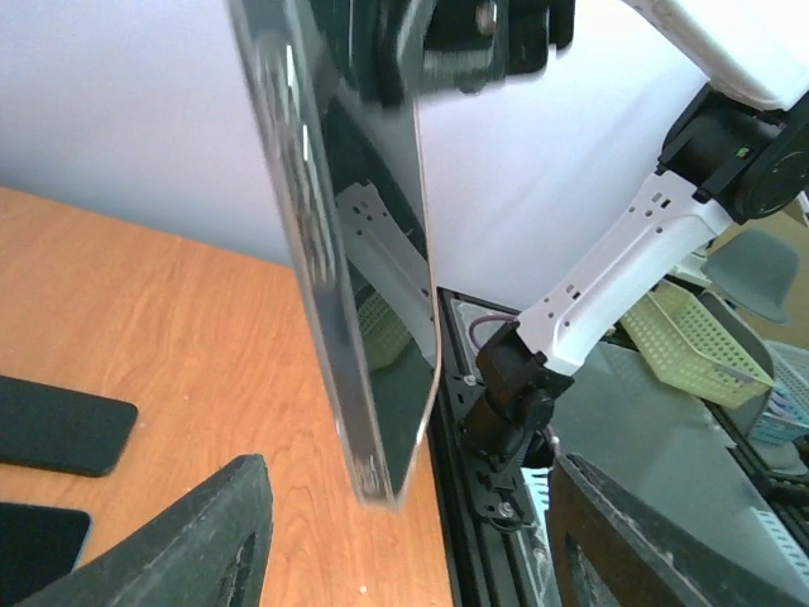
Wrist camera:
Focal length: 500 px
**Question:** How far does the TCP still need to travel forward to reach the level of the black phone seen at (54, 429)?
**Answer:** 233mm

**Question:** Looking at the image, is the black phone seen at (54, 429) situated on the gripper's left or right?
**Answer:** left

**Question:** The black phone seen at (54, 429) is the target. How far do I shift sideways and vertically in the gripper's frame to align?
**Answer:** 276mm to the left, then 178mm down

